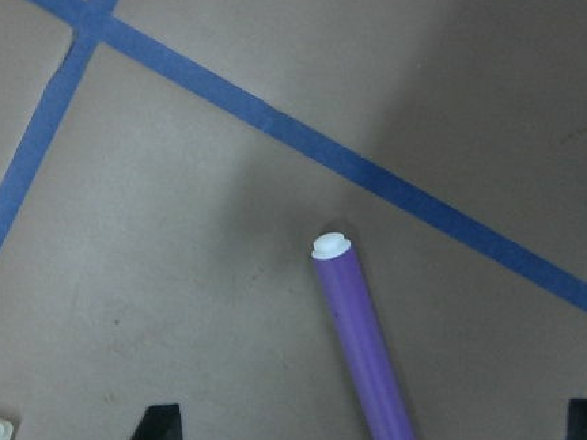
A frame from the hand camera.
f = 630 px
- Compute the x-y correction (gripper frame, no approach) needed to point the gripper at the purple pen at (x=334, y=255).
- The gripper should go 8mm left and 26mm up.
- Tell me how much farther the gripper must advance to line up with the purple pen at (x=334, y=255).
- 71mm from the fingertips.
